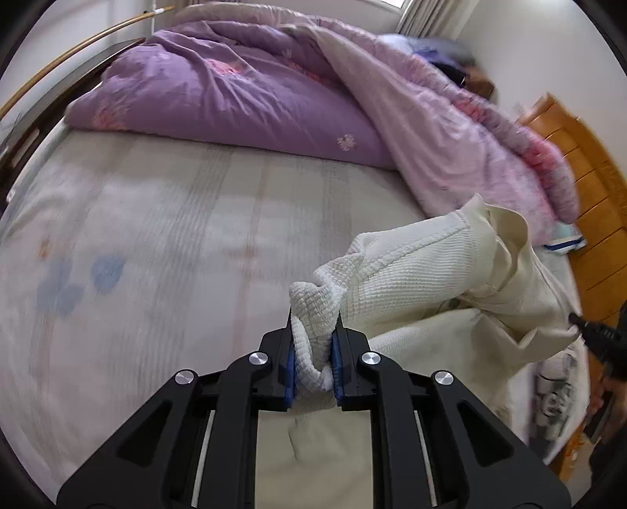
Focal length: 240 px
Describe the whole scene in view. A black gripper pinches a cream textured fabric item above a bed covered with a pale printed sheet. Purple and pink floral bedding is bunched up across the far side of the bed. At the right, another black tool near a person's hand also reaches the cream fabric, in front of a brown padded headboard.
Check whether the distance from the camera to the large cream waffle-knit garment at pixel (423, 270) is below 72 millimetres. nope
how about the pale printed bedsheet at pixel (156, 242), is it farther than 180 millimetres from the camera yep
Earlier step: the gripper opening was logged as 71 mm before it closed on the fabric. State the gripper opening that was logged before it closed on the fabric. 71 mm
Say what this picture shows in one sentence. A black gripper is holding a cream piece of fabric over a bed with a pale sheet and bunched purple and pink bedding.
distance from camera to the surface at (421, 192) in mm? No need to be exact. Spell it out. four hundred twenty-one millimetres
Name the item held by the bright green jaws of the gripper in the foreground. The gripper in the foreground is black with some blue, not bright green, and it holds a cream textured fabric item.
